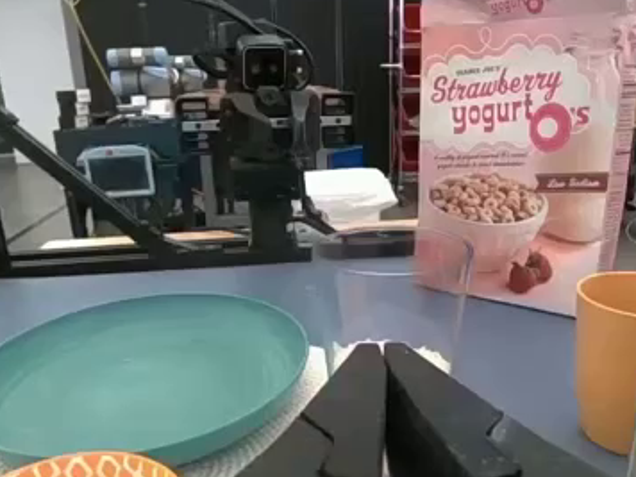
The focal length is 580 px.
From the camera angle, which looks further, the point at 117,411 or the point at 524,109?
the point at 524,109

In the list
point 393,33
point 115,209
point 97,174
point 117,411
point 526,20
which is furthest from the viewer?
point 393,33

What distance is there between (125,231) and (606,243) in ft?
1.834

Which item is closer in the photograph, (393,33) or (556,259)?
(556,259)

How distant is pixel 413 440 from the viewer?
7.8 cm

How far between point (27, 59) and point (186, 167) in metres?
2.957

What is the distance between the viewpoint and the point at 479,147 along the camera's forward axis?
568 mm

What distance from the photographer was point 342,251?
76.0cm

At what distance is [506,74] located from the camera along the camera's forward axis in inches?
21.28

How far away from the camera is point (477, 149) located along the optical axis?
0.569 metres

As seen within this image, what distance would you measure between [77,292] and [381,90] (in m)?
4.413

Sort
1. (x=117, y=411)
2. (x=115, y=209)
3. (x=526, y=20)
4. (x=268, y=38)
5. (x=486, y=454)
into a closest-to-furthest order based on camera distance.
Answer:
(x=486, y=454)
(x=117, y=411)
(x=526, y=20)
(x=268, y=38)
(x=115, y=209)

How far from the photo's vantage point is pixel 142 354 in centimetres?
49.4

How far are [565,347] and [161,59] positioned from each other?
285.7 cm

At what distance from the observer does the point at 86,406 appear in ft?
1.391

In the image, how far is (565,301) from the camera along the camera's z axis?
573 millimetres

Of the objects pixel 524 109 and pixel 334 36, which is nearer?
pixel 524 109

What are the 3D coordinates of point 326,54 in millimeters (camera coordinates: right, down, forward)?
(68, -1497, 4757)

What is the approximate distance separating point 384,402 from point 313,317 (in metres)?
0.510

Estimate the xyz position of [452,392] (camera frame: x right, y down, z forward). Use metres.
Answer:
(0.019, 0.022, 0.081)

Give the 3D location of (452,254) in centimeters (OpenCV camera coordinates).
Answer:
(7.9, 1.0, 33.7)

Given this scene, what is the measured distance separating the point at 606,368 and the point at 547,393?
3.86 inches

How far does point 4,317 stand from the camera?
61.5cm
